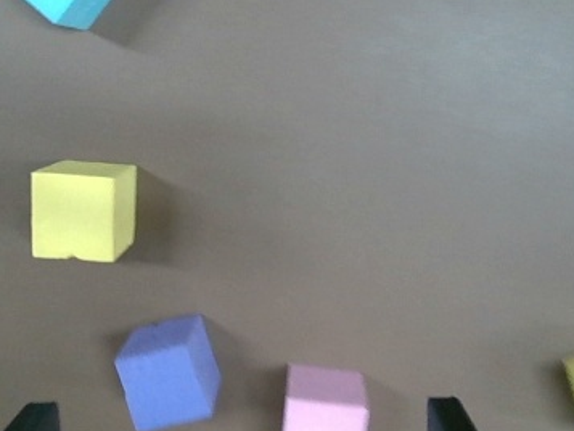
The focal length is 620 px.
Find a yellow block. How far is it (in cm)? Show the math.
Position in the image: (84, 201)
Edge pixels: (32, 211), (134, 211)
Span in the image = 134 - 32 = 102 px
Physical span ~ 7.1 cm
Distance from the camera = focal length * physical span / span in the image = 620 * 7.1 / 102 = 43.2 cm
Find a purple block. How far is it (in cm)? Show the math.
Position in the image: (327, 399)
Edge pixels: (285, 420), (367, 428)
Span in the image = sqrt((367 - 285)**2 + (428 - 420)**2) = 82 px
Physical span ~ 5.9 cm
Distance from the camera = focal length * physical span / span in the image = 620 * 5.9 / 82 = 44.6 cm
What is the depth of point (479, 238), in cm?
48.4
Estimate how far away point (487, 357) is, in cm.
50.0
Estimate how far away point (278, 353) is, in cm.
50.6
